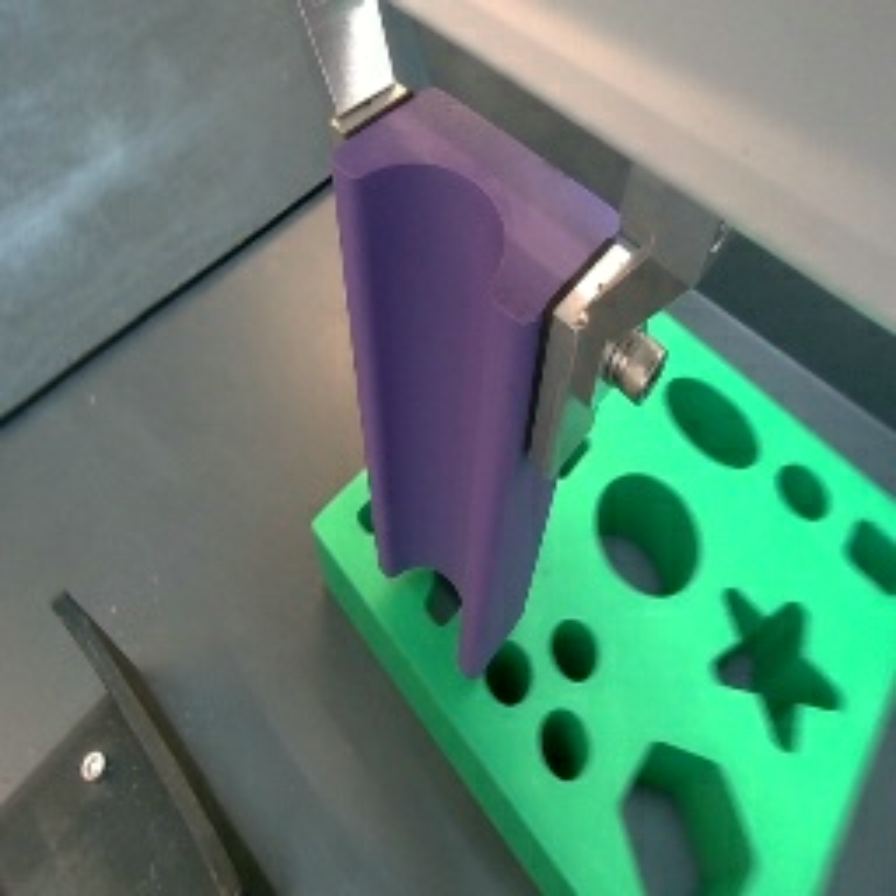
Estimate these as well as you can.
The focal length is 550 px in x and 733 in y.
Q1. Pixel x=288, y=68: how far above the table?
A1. about 0.054 m

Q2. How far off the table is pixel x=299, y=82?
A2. about 0.047 m

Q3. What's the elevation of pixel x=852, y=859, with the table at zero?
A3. about 0.000 m

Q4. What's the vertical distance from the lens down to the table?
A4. about 0.286 m

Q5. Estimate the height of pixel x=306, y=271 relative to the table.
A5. about 0.000 m

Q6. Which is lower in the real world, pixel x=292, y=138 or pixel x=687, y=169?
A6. pixel x=292, y=138

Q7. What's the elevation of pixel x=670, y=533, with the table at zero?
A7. about 0.028 m

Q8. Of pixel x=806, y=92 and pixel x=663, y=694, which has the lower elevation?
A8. pixel x=663, y=694

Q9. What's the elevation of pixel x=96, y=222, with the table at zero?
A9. about 0.043 m

